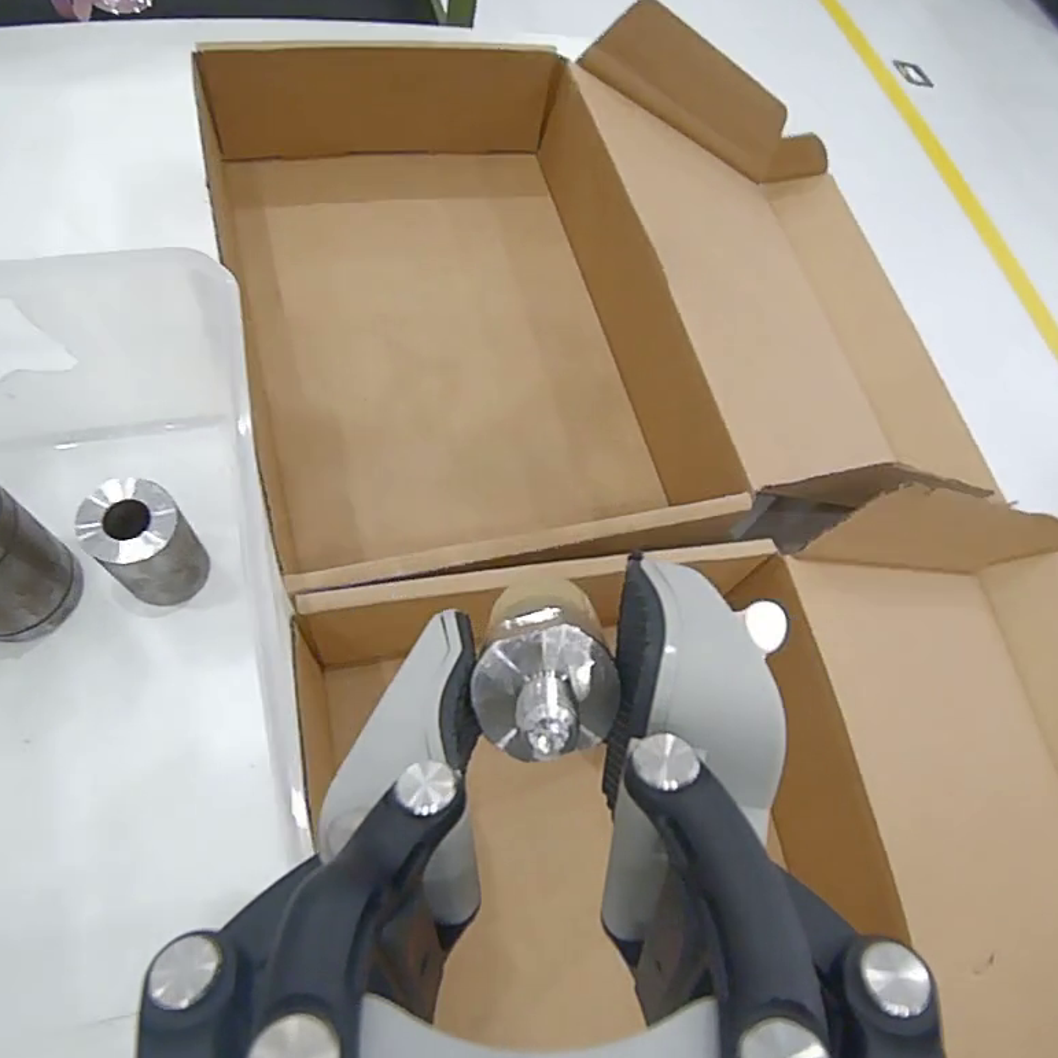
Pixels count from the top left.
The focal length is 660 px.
Which direction of camera yaw, right or left, would bring the small metal cylinder at 142,542 closer to the middle of the image?
Answer:
left
Moving sideways at a steady speed, the small metal cylinder at 142,542 would exit the picture slowest by heading which way, right or left?
Answer:
right
